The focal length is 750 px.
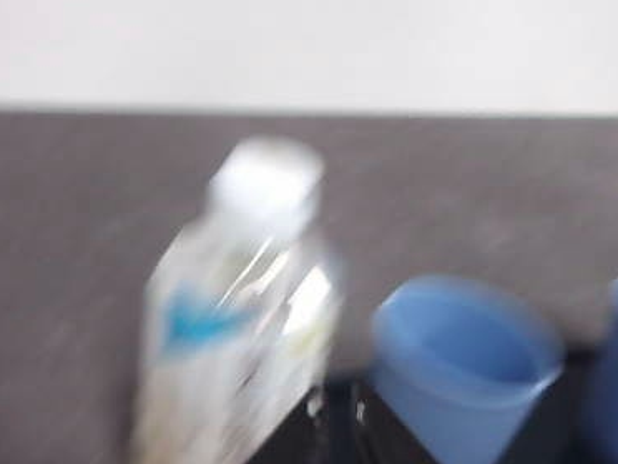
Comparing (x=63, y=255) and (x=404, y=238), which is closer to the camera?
(x=63, y=255)

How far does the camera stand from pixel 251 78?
82.1 centimetres

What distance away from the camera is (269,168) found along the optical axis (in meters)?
0.241

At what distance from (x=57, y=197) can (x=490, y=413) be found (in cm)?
40.4

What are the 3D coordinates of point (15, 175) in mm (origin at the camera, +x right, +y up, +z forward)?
(-234, 45, 617)

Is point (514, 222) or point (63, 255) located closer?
point (63, 255)

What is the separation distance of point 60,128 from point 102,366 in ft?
1.058

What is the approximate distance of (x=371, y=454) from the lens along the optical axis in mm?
96

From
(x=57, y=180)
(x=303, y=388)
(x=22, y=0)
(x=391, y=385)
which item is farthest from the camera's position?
(x=22, y=0)

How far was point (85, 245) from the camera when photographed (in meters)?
0.553

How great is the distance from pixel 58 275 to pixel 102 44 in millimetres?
296

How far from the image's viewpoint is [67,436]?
1.331 ft

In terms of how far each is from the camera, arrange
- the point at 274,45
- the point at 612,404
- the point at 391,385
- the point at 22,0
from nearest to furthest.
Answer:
1. the point at 391,385
2. the point at 612,404
3. the point at 22,0
4. the point at 274,45

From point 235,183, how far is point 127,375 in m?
0.241

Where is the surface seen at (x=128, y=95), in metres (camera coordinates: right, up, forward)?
(-0.181, 0.138, 0.770)

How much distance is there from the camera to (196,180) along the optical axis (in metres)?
0.672

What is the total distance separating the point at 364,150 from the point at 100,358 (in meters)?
0.422

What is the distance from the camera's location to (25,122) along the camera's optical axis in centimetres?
70.4

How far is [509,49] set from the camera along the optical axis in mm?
945

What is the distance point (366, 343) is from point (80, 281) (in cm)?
19.8

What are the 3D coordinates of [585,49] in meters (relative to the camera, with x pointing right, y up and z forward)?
(0.370, 0.245, 0.997)

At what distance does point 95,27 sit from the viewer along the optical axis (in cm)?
71.5

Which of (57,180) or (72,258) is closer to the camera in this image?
(72,258)
